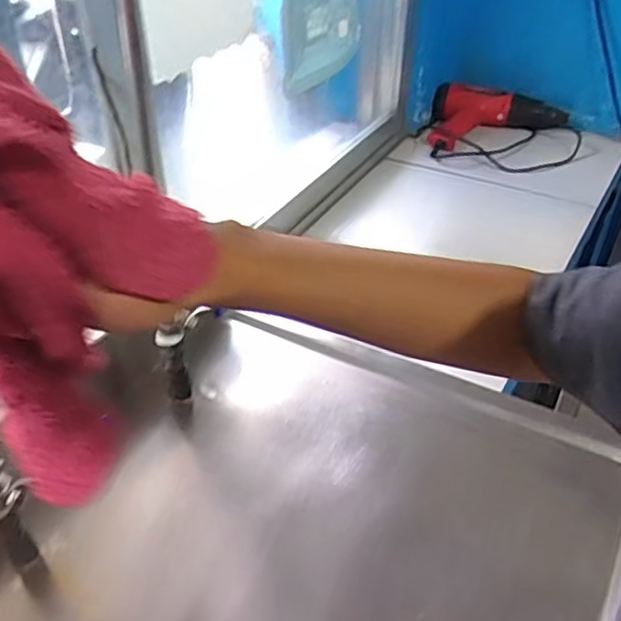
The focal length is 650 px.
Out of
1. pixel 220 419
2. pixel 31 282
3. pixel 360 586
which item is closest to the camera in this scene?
pixel 31 282

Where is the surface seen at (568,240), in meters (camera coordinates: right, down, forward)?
(0.490, -0.127, 1.273)

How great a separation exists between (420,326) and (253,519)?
35.8 cm

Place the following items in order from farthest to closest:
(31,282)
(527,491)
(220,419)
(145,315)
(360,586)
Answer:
1. (220,419)
2. (527,491)
3. (360,586)
4. (145,315)
5. (31,282)

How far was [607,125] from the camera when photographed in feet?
4.442

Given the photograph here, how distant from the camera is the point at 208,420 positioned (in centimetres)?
76.3

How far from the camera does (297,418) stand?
0.743 meters

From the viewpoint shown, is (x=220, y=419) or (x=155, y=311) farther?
(x=220, y=419)

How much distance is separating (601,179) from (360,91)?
0.511 metres

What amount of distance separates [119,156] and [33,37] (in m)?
1.656

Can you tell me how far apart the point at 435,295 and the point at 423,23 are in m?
1.135

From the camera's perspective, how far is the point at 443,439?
72.2cm

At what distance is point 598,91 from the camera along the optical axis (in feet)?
4.428

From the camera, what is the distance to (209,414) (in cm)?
76.9

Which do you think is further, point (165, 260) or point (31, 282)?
point (165, 260)

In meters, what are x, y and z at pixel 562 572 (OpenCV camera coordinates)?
(0.245, 0.256, 0.612)

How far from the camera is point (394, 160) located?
1.305 metres

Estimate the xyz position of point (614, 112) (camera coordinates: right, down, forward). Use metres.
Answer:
(0.596, -0.381, 1.347)

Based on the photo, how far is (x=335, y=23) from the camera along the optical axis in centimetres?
105.0

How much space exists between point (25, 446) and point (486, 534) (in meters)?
0.519

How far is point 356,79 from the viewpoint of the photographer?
1.381m

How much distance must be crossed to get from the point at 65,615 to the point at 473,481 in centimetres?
44.6

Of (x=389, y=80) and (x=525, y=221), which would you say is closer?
(x=525, y=221)
